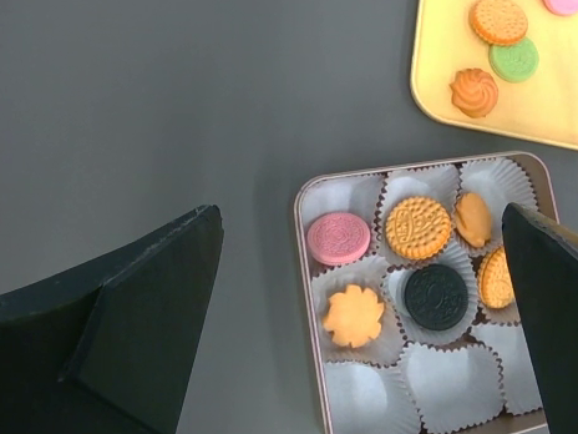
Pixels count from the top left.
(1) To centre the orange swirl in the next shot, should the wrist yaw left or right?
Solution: right
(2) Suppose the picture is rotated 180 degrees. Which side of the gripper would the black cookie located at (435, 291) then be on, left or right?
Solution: left
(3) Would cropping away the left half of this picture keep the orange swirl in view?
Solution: yes
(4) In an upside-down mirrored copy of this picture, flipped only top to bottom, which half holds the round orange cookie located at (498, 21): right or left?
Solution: right
